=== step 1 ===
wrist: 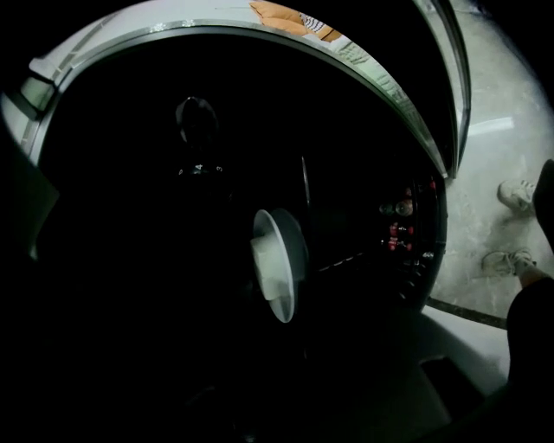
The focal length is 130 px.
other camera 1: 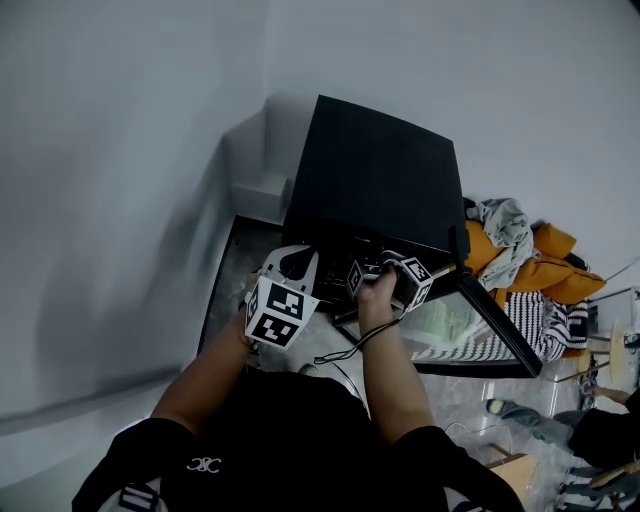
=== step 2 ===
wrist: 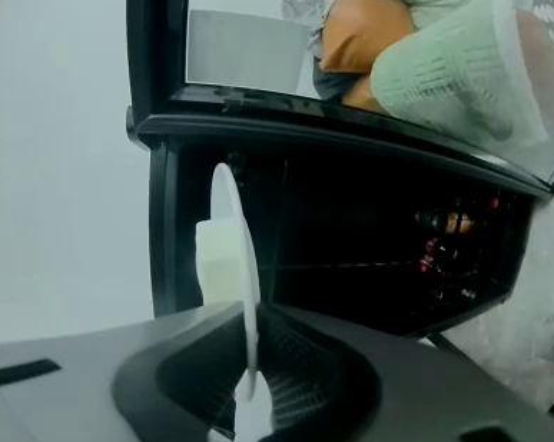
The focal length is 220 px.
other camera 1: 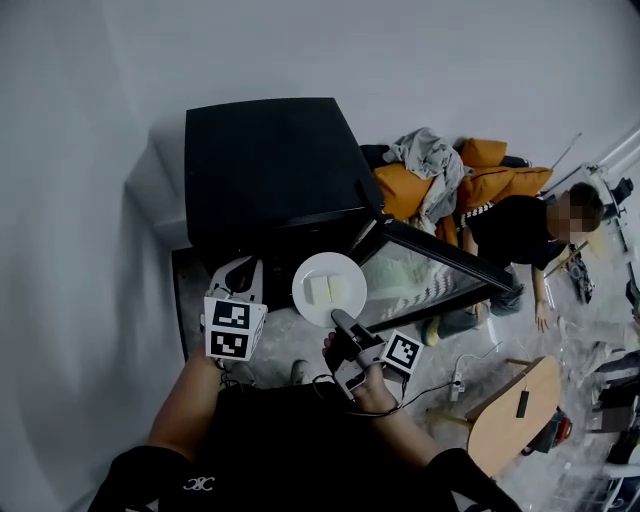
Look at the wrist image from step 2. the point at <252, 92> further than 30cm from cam no
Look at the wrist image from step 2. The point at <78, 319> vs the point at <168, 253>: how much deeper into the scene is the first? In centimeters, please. Just about 43.8cm.
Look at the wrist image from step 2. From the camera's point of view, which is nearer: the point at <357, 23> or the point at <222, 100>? The closer one is the point at <222, 100>.
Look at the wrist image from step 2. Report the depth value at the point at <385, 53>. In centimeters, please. Approximately 42.4cm.
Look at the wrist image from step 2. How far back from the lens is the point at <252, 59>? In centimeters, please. Somewhere near 15.7cm.
